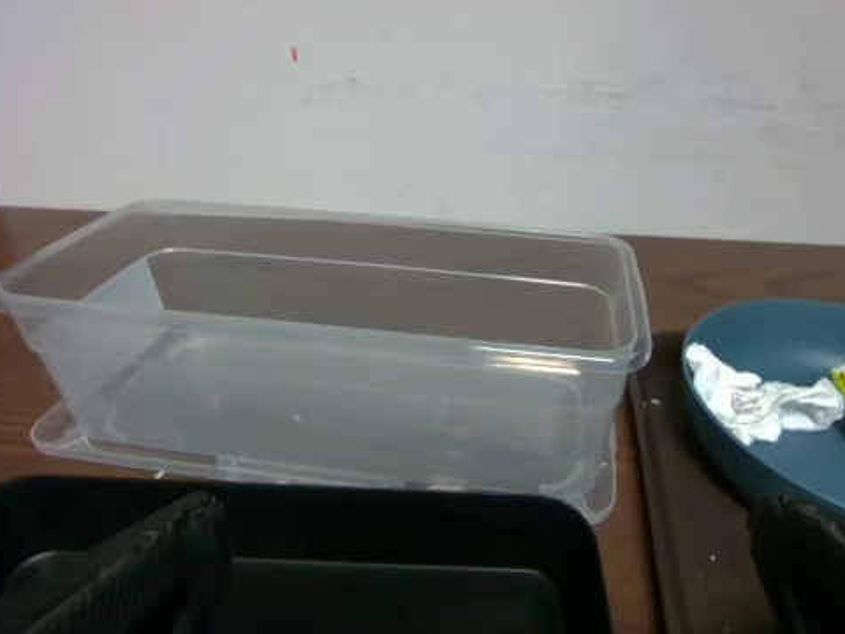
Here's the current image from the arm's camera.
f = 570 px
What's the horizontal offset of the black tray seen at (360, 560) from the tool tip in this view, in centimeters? Left 5.9 centimeters
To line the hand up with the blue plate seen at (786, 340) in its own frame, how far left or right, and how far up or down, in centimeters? Right 20.9 centimeters, down 11.7 centimeters
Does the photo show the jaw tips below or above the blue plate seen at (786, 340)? Below
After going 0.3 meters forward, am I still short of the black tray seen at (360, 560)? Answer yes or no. No
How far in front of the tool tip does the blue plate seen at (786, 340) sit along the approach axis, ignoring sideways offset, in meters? 0.280 meters
